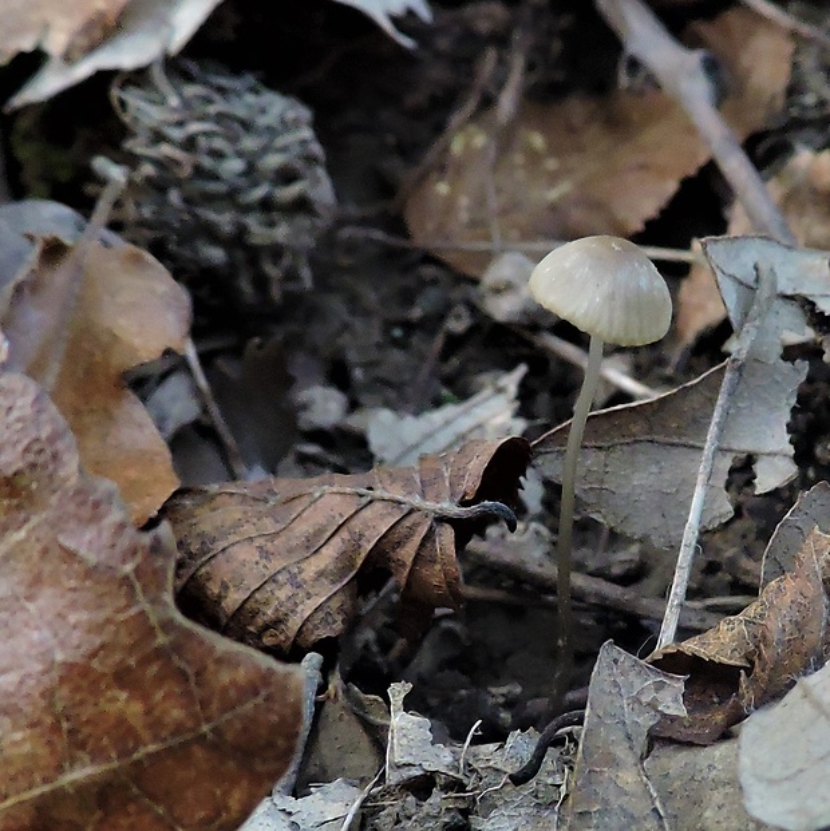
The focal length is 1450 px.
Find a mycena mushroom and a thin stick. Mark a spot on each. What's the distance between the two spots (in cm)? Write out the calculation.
Mycena mushroom: at (605, 316), depth ≈ 14.3 cm
Thin stick: at (711, 450), depth ≈ 16.0 cm
Difference in the image plane ≈ 1.9 cm
Depth difference = 16.0 − 14.3 = 1.7 cm
Straight-line distance = √(difference in the image plane² + depth difference²) = √(1.9² + 1.7²) = 2.5 cm
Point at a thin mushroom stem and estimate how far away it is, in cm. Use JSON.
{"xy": [566, 519], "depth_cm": 15.4}
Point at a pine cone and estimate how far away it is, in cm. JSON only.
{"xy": [224, 179], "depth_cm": 19.1}
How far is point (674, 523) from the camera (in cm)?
15.9
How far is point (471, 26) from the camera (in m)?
0.230
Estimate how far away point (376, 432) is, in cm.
18.6
